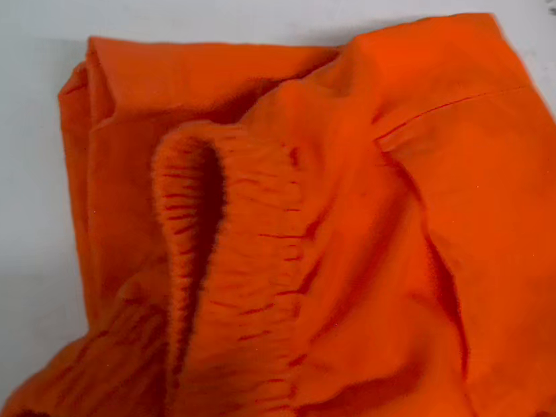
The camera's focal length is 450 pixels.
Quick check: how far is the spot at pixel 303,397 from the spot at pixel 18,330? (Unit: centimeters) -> Just about 10.0 cm.
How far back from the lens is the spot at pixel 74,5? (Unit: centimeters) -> That's 22.9 cm.
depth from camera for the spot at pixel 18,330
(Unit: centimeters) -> Close to 16.8 cm.
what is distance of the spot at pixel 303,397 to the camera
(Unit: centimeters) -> Looks like 15.6 cm.
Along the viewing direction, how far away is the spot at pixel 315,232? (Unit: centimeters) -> Looks like 16.6 cm.
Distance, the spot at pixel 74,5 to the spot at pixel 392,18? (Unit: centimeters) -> Best guess: 17.7 cm.
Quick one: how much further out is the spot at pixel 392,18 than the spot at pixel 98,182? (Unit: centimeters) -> Around 11.2 cm, I think.
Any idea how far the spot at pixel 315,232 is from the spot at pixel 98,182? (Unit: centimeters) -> It comes to 7.8 cm.
